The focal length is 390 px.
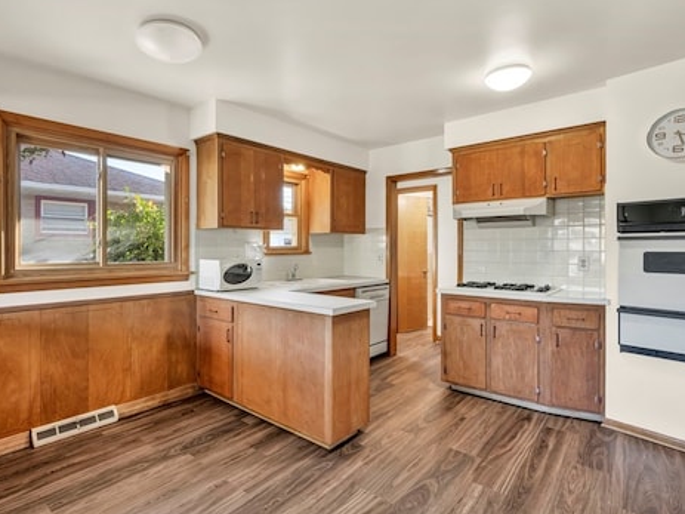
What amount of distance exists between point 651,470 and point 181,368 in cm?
325

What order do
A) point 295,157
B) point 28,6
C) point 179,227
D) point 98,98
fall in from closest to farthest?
1. point 28,6
2. point 98,98
3. point 179,227
4. point 295,157

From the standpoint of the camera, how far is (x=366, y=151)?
16.2 ft

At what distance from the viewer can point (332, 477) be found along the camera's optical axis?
7.30 feet

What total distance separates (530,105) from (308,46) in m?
2.12

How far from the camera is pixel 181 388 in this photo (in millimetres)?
3183

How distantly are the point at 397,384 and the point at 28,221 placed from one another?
131 inches

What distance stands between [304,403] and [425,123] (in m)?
2.89

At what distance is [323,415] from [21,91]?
9.51ft

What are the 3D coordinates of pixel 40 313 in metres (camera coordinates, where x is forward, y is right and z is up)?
(2.39, -2.04, -0.38)

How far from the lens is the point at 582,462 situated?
2.54 metres

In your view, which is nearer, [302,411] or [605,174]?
[302,411]

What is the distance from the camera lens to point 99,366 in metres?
2.68

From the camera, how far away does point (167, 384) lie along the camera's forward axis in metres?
3.09

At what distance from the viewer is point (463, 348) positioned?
3.57 m

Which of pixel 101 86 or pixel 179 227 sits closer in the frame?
pixel 101 86

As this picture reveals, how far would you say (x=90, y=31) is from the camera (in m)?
2.03

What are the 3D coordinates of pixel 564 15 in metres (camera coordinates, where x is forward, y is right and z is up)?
(2.17, 1.15, 1.28)

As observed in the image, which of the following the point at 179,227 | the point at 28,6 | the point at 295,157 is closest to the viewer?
the point at 28,6

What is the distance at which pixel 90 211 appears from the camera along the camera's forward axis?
108 inches

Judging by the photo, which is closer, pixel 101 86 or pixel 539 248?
pixel 101 86

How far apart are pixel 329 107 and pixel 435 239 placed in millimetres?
2827

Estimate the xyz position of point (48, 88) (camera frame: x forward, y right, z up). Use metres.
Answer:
(2.43, -2.04, 1.16)
